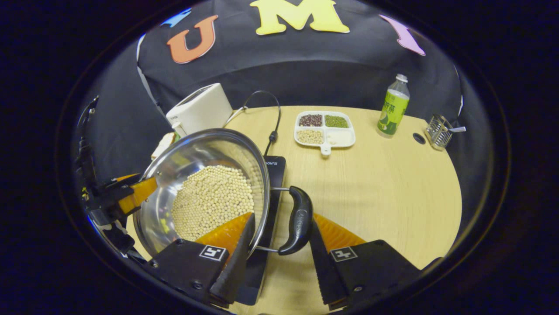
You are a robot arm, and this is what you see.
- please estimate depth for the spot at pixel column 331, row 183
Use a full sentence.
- Along the camera's viewing axis, the spot at pixel column 331, row 183 is 10.5 inches out.
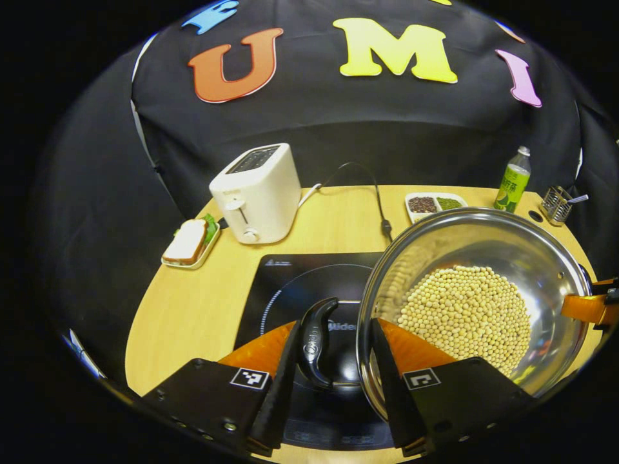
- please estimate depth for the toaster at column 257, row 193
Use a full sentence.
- Along the camera's viewing axis, the toaster at column 257, row 193 is 12.9 inches out.
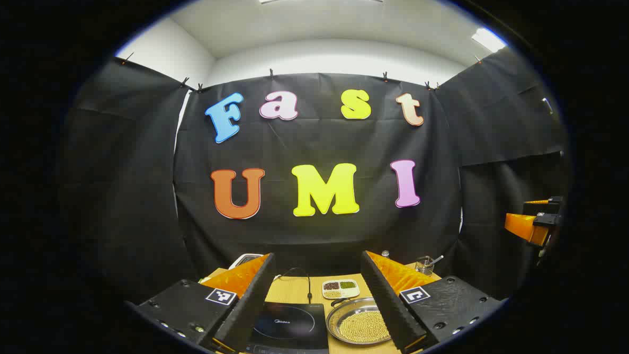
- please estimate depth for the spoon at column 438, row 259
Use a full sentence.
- Along the camera's viewing axis, the spoon at column 438, row 259 is 19.5 inches out.
